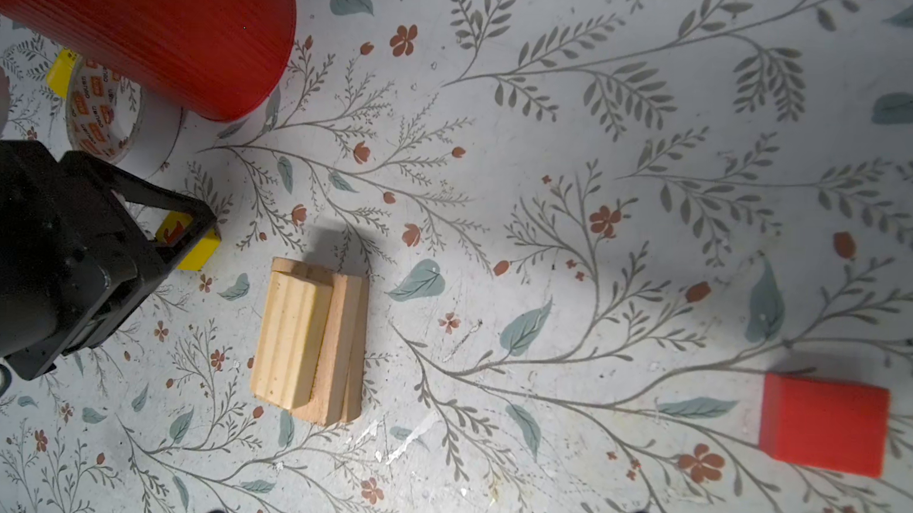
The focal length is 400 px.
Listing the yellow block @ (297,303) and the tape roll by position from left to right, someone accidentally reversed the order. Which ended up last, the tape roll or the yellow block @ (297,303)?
the tape roll
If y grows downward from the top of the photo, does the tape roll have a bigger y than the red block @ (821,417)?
no
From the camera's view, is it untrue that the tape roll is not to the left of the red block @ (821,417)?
yes
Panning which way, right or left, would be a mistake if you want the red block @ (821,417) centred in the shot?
left
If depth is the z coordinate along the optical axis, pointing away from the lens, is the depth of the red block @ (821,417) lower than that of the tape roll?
yes
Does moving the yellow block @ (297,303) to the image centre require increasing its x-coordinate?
yes
